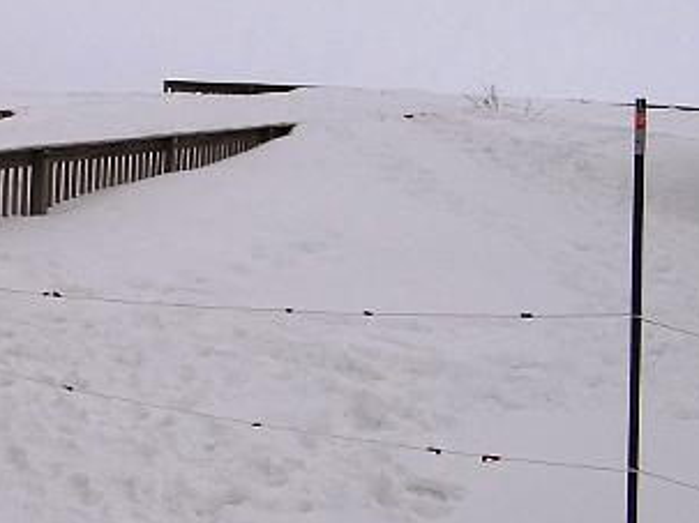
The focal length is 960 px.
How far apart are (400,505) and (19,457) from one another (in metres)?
1.97

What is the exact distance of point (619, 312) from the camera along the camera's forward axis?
9003 millimetres

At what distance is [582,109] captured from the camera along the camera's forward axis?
2607 centimetres

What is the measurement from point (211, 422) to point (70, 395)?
0.90 meters

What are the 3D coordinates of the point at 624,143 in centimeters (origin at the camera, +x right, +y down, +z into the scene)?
(404, -185, 1579)

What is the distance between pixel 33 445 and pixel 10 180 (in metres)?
5.03

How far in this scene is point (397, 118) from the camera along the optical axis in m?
16.2

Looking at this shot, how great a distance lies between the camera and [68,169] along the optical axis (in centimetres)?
1035

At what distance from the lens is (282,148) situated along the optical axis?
45.0 ft

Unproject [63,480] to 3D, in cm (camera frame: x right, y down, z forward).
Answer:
(-145, 111, 485)

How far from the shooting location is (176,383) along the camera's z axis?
6.18 meters

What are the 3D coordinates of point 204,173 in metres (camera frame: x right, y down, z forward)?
(-1.83, -1.09, 12.03)

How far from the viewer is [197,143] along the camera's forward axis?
13.0 m

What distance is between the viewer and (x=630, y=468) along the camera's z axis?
4.76m

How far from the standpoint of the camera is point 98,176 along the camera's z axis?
431 inches

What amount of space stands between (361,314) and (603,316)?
2164 millimetres
